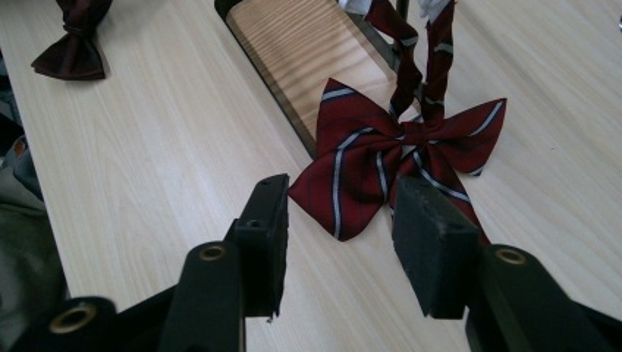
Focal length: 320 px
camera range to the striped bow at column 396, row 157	223 mm.
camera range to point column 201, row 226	259 mm.
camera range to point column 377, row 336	224 mm.
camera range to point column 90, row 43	315 mm.
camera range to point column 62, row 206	282 mm.
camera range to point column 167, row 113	290 mm.
